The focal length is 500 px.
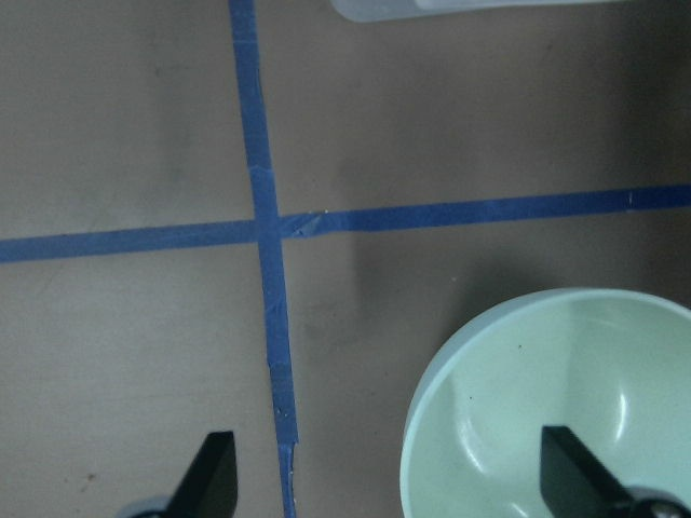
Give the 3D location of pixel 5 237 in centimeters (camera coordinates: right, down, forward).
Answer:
(-14.7, -0.7, 21.1)

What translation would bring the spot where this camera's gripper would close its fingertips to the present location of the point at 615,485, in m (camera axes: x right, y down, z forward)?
(0.048, -0.009, -0.048)

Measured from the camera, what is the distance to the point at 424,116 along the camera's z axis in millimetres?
208

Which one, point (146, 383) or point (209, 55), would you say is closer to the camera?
point (209, 55)

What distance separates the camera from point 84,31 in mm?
197

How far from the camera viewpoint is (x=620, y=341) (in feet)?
0.70

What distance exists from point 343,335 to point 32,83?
6.50 inches

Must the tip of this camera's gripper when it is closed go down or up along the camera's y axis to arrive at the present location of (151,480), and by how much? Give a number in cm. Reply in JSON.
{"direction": "down", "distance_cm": 4.6}

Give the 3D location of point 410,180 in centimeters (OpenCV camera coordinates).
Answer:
(2.5, -3.2, 21.3)

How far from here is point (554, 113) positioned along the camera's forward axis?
0.21 meters

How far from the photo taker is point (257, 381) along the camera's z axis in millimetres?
227

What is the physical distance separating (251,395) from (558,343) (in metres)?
0.14

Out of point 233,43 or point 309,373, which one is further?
point 309,373

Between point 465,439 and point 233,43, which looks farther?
point 465,439

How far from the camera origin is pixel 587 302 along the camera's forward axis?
0.660 ft

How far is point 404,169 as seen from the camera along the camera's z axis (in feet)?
0.69

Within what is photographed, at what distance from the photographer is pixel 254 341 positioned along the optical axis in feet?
0.73

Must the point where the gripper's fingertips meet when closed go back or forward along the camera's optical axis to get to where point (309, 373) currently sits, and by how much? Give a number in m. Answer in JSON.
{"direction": "forward", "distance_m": 0.068}

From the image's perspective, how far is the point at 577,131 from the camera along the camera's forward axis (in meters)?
0.21

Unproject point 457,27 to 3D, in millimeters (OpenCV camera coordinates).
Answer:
(43, -93, 202)

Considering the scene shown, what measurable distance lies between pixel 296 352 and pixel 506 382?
9.7cm

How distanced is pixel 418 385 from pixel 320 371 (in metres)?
0.04

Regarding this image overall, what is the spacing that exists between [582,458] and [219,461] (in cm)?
9.1

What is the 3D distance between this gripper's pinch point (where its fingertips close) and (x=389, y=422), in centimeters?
7.7

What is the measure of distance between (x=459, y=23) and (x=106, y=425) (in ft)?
0.77
